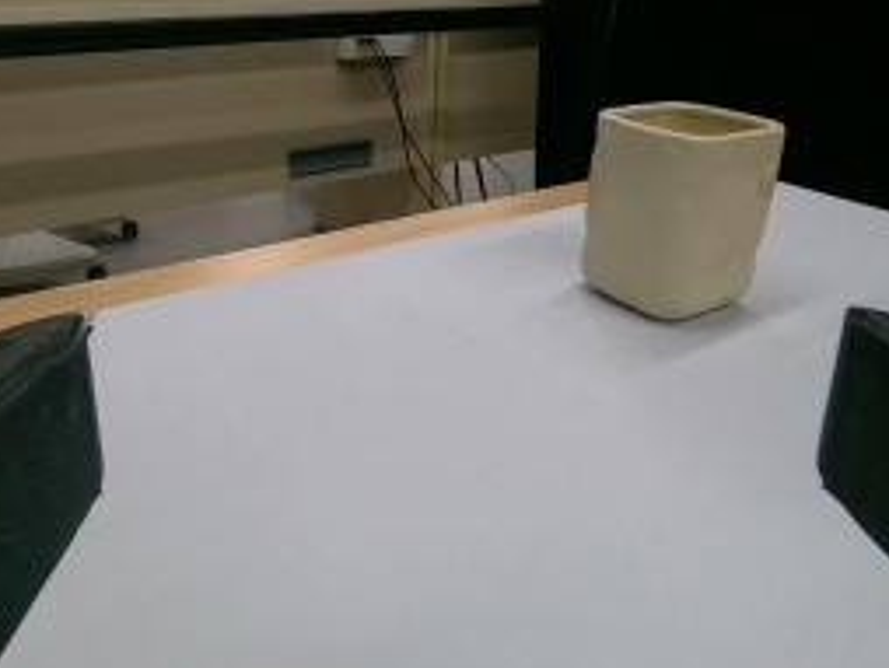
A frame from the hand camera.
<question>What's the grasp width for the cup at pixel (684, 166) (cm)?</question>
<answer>9.8 cm.</answer>
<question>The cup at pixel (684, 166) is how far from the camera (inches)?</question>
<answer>15.5 in.</answer>
